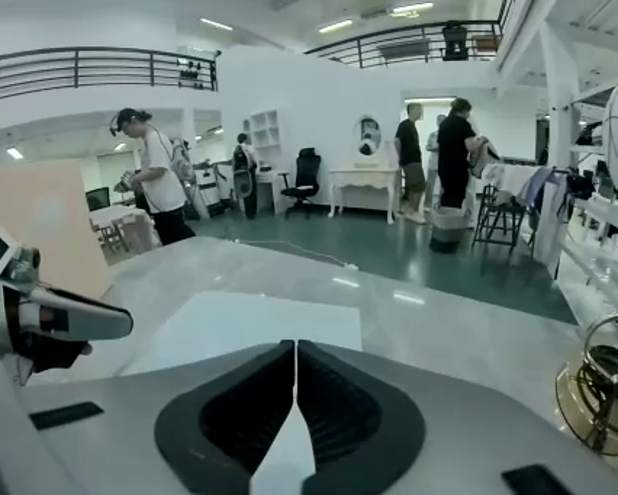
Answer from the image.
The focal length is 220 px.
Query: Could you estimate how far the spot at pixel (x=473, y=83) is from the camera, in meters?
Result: 2.922 m
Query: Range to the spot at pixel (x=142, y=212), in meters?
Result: 1.360 m
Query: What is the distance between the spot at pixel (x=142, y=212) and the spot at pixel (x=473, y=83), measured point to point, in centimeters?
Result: 538.6 cm
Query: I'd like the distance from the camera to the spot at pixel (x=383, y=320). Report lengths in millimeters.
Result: 340 mm
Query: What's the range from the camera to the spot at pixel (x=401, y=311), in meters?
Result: 0.356 m
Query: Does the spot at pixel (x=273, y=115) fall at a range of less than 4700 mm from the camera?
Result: yes
